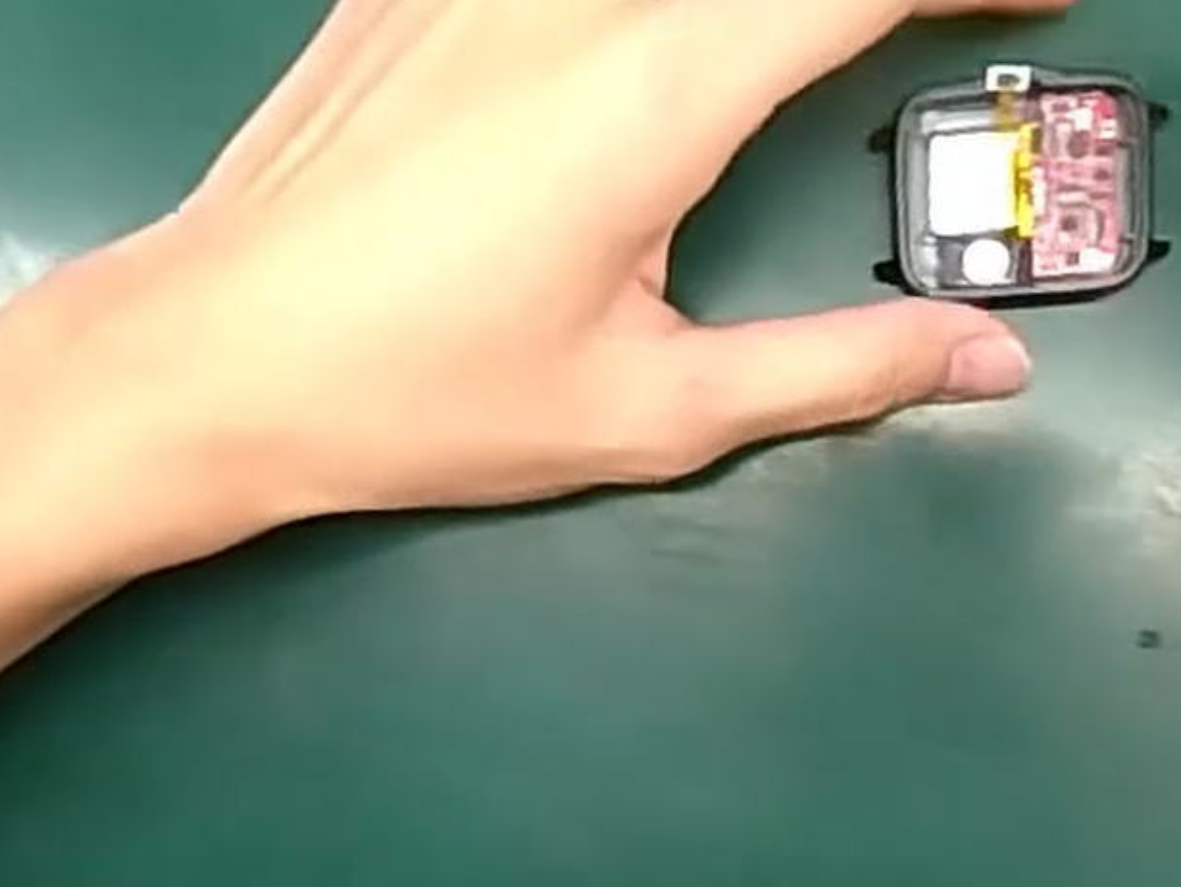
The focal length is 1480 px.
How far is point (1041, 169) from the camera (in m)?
0.25
